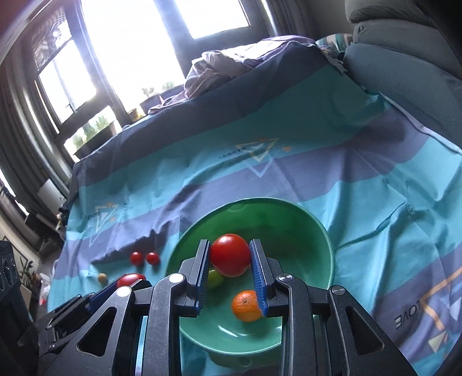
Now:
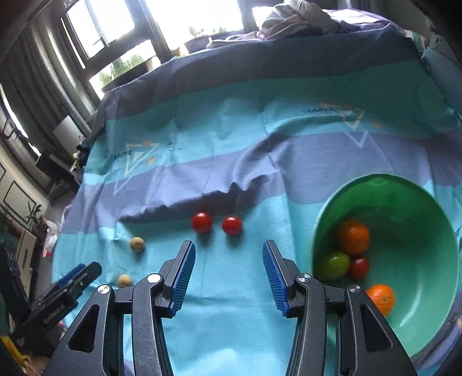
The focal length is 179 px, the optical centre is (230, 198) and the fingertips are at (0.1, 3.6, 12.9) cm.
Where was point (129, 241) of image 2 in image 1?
[97, 276]
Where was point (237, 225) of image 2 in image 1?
[156, 257]
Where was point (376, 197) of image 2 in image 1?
[246, 220]
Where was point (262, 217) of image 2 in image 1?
[167, 250]
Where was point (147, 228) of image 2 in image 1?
[107, 267]
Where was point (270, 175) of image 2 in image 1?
[173, 220]
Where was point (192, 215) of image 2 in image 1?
[130, 255]
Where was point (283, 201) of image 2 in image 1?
[176, 237]
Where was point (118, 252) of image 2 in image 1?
[91, 284]
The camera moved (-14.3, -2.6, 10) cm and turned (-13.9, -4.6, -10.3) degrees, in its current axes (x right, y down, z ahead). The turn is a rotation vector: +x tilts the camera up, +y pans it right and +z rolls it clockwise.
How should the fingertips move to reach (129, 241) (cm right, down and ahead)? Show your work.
In image 1: (97, 276)
Lens distortion: too large to triangulate
Estimated depth ≈ 28.2 cm
Right of the camera ≈ -18.4 cm
Down from the camera ≈ 7.9 cm
Offset = (right, down, depth) - fingertips = (-18.4, 7.9, 28.2) - (0.1, 3.6, 12.9) = (-18.5, 4.3, 15.3) cm
Would closing now pinch that exact spot? no
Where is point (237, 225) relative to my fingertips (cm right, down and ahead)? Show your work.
In image 1: (156, 257)
Lens distortion: too large to triangulate
Estimated depth ≈ 24.2 cm
Right of the camera ≈ 1.1 cm
Down from the camera ≈ 3.6 cm
Offset = (right, down, depth) - fingertips = (1.1, 3.6, 24.2) - (0.1, 3.6, 12.9) = (1.0, 0.0, 11.3) cm
Would closing now pinch that exact spot? no
